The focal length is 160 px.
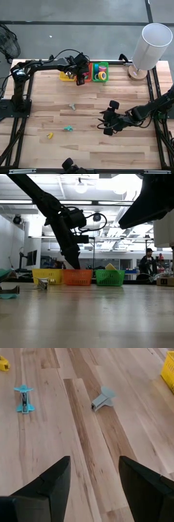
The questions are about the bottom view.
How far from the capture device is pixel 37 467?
0.23 meters

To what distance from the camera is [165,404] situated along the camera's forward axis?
359 mm

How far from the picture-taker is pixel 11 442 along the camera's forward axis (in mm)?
246

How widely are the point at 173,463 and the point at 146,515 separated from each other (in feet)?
0.78

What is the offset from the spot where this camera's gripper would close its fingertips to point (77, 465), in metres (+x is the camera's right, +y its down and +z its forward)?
(-0.022, 0.029, 0.134)

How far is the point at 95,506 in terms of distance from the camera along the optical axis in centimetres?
21.5

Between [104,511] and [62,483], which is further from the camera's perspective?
[104,511]

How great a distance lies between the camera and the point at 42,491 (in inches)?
2.38

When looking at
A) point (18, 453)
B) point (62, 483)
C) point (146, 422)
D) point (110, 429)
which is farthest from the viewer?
point (146, 422)

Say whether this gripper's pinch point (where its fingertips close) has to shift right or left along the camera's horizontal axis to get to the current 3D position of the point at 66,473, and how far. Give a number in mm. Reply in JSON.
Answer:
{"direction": "left", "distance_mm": 19}

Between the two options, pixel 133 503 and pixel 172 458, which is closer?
pixel 133 503

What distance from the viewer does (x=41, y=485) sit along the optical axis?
0.07m

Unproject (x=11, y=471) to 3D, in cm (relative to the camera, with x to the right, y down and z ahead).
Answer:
(-11.0, 5.2, 22.2)

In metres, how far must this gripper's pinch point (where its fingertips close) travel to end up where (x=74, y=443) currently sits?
0.16

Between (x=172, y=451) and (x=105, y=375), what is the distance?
8.96 inches

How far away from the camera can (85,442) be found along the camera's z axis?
0.27 meters

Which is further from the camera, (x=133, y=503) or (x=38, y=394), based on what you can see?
(x=38, y=394)

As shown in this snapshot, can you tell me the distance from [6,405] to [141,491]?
0.932 ft

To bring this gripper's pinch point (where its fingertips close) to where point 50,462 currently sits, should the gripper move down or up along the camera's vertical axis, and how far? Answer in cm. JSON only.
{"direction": "down", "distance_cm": 2.4}

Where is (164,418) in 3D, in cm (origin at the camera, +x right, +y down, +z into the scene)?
(16.3, -3.4, 33.3)

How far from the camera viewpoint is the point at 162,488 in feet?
0.21

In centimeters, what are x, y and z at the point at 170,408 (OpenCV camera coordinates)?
(18.9, -6.1, 35.6)

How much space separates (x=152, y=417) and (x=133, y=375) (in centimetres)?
13.8

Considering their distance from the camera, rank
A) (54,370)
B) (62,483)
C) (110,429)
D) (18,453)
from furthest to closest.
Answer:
(54,370), (110,429), (18,453), (62,483)

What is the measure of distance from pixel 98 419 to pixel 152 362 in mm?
287

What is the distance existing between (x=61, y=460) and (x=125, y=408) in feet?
0.86

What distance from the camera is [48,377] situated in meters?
0.34
